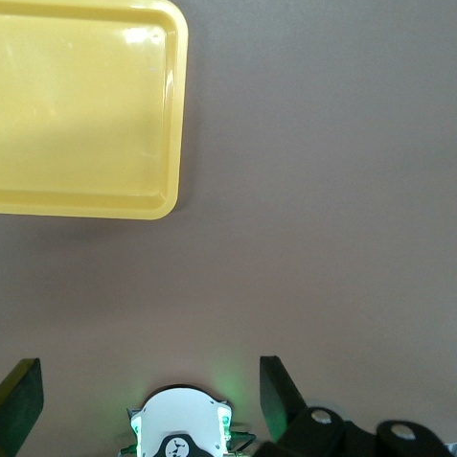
the matte yellow tray at <44, 102> fingertip range ... 411 mm
